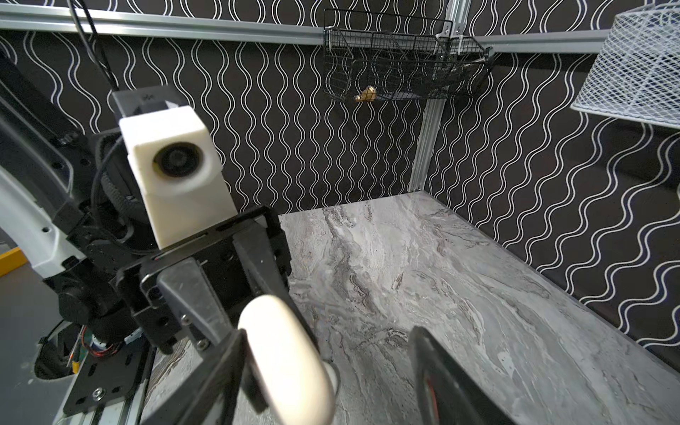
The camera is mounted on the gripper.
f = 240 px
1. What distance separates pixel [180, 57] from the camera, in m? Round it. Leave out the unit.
0.46
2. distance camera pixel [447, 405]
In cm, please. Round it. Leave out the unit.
7
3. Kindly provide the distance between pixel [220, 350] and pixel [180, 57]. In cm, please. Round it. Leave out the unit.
56
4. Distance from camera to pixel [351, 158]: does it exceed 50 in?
no
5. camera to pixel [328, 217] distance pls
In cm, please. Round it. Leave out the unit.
64
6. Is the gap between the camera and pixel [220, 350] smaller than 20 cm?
yes
